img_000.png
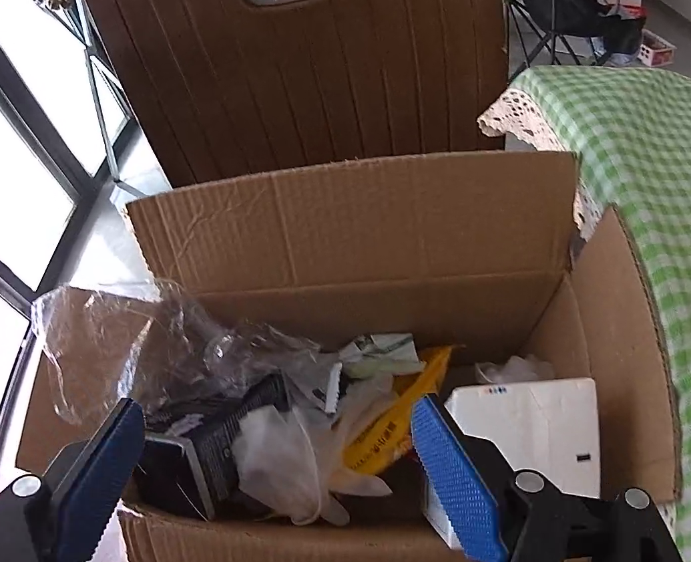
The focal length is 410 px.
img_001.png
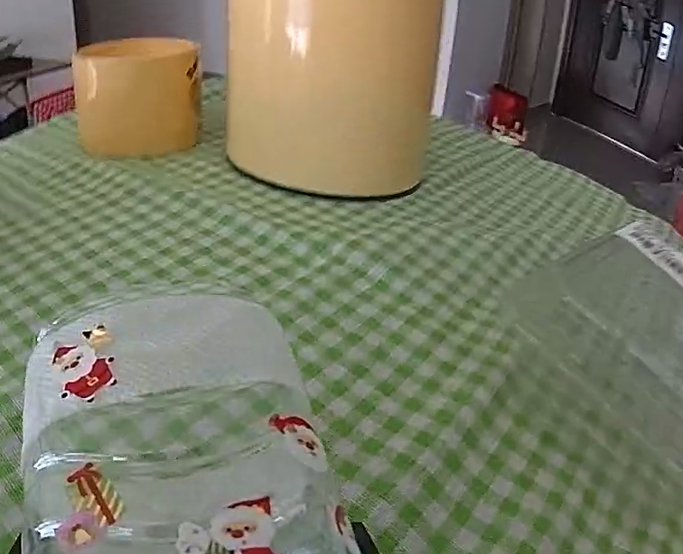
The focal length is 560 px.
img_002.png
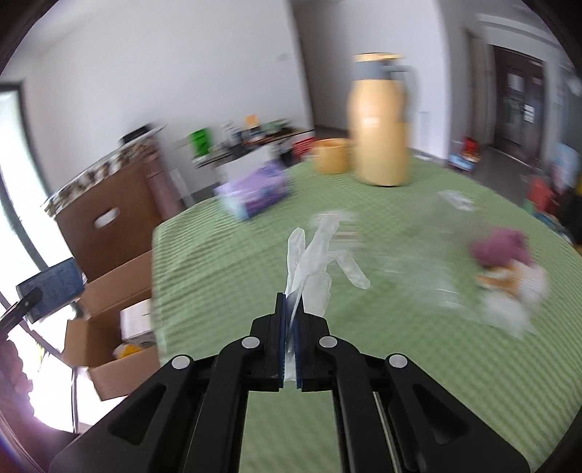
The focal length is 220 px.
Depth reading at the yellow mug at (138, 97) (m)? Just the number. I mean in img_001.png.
0.346
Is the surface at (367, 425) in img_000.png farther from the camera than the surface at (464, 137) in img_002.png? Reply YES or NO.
NO
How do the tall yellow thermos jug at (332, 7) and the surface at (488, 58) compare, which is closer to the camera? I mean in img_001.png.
tall yellow thermos jug at (332, 7)
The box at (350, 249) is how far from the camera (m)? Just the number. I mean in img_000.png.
0.259
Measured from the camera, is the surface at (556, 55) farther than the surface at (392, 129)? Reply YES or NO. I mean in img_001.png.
YES
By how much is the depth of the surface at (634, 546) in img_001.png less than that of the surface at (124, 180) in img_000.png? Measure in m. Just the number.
1.456
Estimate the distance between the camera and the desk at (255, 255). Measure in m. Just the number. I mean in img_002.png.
0.371
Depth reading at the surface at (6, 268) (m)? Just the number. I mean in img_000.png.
1.105
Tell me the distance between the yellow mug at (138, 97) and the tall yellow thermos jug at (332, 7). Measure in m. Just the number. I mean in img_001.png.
0.149
